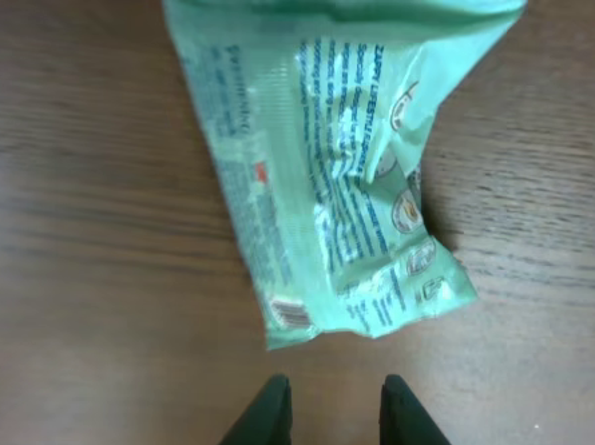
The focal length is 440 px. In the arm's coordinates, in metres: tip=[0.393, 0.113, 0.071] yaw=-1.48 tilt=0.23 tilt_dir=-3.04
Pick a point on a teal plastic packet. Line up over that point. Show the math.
Teal plastic packet: at (322, 78)
Where the gripper would land: (332, 254)
Error right in the picture ≈ -0.002 m
Error up in the picture ≈ 0.051 m
Picture right, in the arm's axes = (cos(yaw), sin(yaw)) = (cos(-1.48), sin(-1.48)) = (0.091, -0.996)
Picture up, in the arm's axes = (-sin(yaw), cos(yaw)) = (0.996, 0.091)
Move = error right × picture right + error up × picture up = -0.002 × (0.091, -0.996) + 0.051 × (0.996, 0.091) = (0.051, 0.007) m
New position = tip + move = (0.393, 0.113) + (0.051, 0.007) = (0.444, 0.120) m
Distance to move = √(0.051² + 0.007²) = 0.051 m
Already lined up (within 0.02 m)? 0.051 ≥ 0.02, so no
